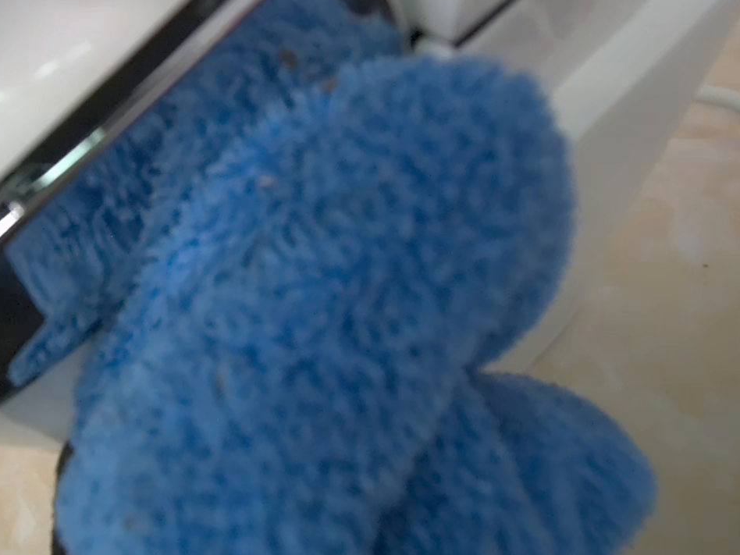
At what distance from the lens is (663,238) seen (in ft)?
0.92

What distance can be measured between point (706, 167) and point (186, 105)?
11.51 inches

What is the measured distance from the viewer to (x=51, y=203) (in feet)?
0.15

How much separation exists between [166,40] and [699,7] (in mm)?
85

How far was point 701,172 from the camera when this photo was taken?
291 millimetres

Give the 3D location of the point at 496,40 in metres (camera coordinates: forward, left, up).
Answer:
(0.069, -0.014, 0.027)

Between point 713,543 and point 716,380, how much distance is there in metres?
0.06

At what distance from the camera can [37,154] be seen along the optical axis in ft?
0.14

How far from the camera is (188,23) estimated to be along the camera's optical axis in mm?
48

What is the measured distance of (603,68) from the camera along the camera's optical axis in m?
0.09

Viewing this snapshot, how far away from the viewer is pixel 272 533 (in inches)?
1.80

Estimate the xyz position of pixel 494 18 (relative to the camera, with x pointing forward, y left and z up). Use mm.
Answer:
(67, -14, 29)

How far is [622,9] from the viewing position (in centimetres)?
8.5

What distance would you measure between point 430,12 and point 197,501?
5.4 centimetres
